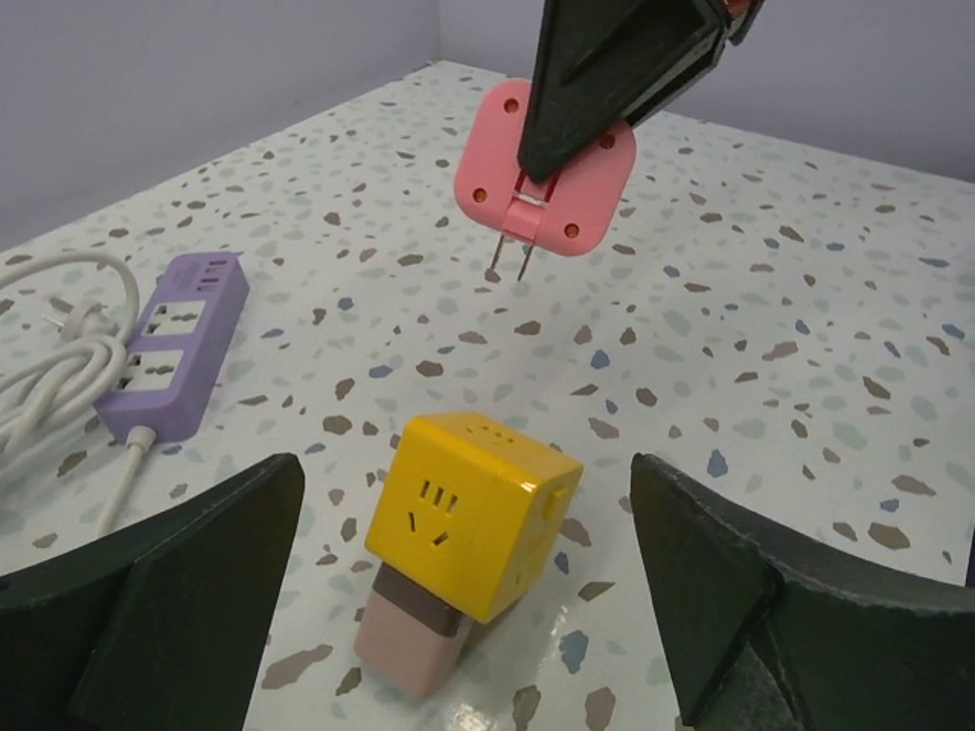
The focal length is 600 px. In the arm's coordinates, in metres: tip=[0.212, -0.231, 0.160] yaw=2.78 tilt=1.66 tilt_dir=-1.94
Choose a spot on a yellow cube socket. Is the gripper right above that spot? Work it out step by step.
Yellow cube socket: pixel (476, 498)
Going straight down, the gripper lands at: (494, 688)
Offset right in the picture ~ -0.002 m
Offset up in the picture ~ 0.033 m
Picture right, in the arm's axes = (cos(yaw), sin(yaw)) = (cos(2.78), sin(2.78)) = (-0.935, 0.354)
Picture up, in the arm's axes = (-sin(yaw), cos(yaw)) = (-0.354, -0.935)
Move = offset right * picture right + offset up * picture up = -0.002 * (-0.935, 0.354) + 0.033 * (-0.354, -0.935) = (-0.010, -0.032) m
New position = tip + move = (0.212, -0.231) + (-0.010, -0.032) = (0.202, -0.263) m
Distance to move = sqrt((-0.010)**2 + (-0.032)**2) = 0.034 m
Lined up (within 0.02 m)? 0.034 >= 0.02, so no
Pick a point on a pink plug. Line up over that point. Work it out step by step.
Pink plug: pixel (564, 213)
Going straight down, the gripper lands at: (494, 688)
Offset right in the picture ~ 0.035 m
Offset up in the picture ~ 0.118 m
Picture right, in the arm's axes = (cos(yaw), sin(yaw)) = (cos(2.78), sin(2.78)) = (-0.935, 0.354)
Picture up, in the arm's axes = (-sin(yaw), cos(yaw)) = (-0.354, -0.935)
Move = offset right * picture right + offset up * picture up = 0.035 * (-0.935, 0.354) + 0.118 * (-0.354, -0.935) = (-0.074, -0.098) m
New position = tip + move = (0.212, -0.231) + (-0.074, -0.098) = (0.138, -0.329) m
Distance to move = sqrt((-0.074)**2 + (-0.098)**2) = 0.123 m
Lined up to begin with (within 0.02 m)? 0.123 >= 0.02, so no
